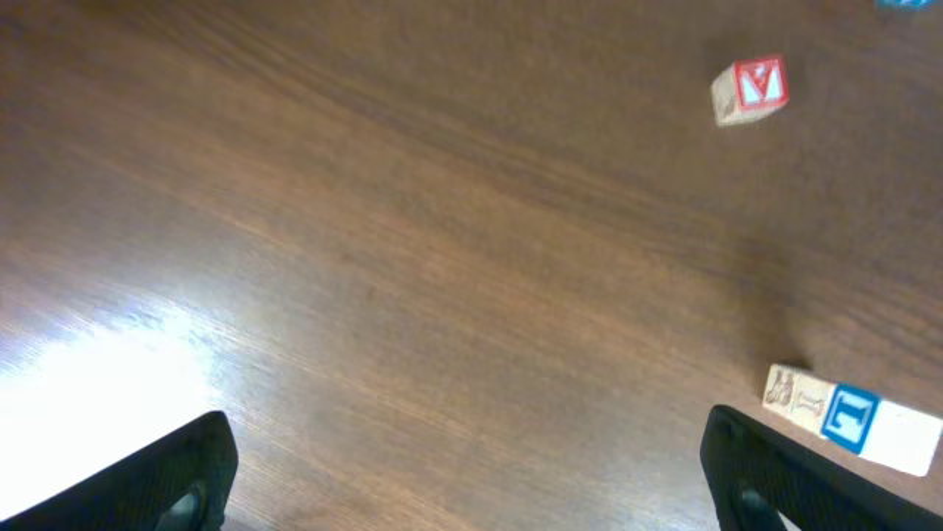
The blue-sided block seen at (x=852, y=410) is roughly 0.9 inches across.
